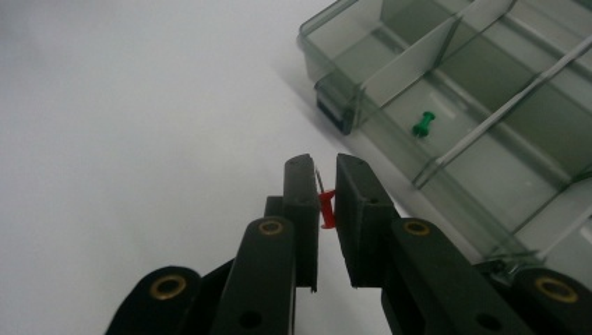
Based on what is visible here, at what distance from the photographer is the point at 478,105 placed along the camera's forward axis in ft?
0.571

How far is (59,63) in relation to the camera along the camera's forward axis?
22.6 cm

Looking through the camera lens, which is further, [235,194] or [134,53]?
[134,53]

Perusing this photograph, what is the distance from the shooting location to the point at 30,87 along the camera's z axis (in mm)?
222

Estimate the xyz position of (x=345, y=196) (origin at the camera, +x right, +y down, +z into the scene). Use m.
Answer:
(0.015, 0.009, 0.090)

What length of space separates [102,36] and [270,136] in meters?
0.161

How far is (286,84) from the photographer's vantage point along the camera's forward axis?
19.6 centimetres

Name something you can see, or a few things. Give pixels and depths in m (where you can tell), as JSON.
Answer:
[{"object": "green push pin", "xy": [423, 124], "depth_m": 0.167}, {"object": "box", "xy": [489, 105], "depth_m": 0.169}, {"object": "red push pin", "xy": [326, 207]}]

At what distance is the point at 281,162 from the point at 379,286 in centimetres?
11.0

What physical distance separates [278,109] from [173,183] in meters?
0.078

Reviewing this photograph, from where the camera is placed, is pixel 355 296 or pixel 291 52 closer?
pixel 355 296

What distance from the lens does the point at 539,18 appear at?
0.188 meters

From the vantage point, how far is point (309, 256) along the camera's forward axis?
0.257 feet

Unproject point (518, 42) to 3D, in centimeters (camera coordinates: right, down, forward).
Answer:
(13.7, -7.6, 18.5)

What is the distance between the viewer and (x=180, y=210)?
0.177 meters

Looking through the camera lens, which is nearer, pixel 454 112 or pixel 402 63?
pixel 402 63

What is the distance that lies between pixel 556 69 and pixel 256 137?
154mm

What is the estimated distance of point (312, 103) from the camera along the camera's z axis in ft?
0.621
